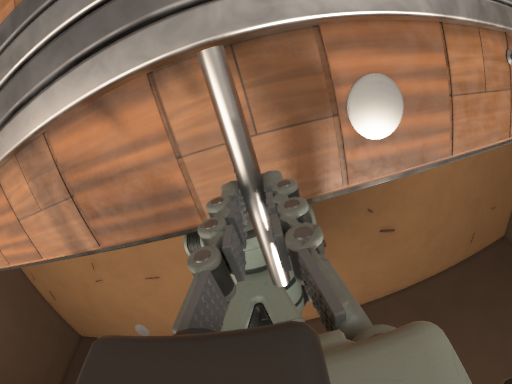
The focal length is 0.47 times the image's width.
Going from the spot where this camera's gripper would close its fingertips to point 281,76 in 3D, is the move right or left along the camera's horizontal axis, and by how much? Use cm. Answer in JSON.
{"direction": "right", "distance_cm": 3.4}

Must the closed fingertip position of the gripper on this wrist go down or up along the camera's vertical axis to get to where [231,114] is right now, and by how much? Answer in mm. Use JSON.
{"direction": "up", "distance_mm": 50}

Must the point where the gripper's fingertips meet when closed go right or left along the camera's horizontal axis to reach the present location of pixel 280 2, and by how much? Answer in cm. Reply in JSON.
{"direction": "right", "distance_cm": 2.8}

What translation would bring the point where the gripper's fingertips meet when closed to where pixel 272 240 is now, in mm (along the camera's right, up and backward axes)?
(12, -27, -19)

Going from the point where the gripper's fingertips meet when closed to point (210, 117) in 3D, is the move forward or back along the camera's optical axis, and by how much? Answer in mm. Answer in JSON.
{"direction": "forward", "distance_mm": 163}

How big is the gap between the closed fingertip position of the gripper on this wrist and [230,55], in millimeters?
226

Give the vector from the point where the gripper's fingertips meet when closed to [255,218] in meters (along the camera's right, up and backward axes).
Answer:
(0.000, -0.010, -0.011)

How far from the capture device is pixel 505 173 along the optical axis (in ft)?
4.179

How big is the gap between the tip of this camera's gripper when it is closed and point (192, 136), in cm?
21.1

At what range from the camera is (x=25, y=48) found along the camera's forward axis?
19.8 cm

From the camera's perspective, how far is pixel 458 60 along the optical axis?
0.269m

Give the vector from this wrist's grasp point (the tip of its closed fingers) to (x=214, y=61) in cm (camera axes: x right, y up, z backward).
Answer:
(-2.2, 7.8, 3.3)

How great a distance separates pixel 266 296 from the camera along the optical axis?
62.5 cm

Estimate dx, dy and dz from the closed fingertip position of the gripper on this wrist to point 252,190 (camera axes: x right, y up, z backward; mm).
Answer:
(-2, 8, -1)

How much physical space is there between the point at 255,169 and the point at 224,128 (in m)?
0.031

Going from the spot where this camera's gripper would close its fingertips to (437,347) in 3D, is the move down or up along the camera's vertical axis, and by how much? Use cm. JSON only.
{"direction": "down", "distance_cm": 2.0}

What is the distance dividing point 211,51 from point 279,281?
17.1cm

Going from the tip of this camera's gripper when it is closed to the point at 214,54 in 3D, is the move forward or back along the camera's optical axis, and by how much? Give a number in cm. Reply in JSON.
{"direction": "back", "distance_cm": 3.5}

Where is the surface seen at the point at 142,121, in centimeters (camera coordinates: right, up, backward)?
(-16.2, 10.0, -30.8)
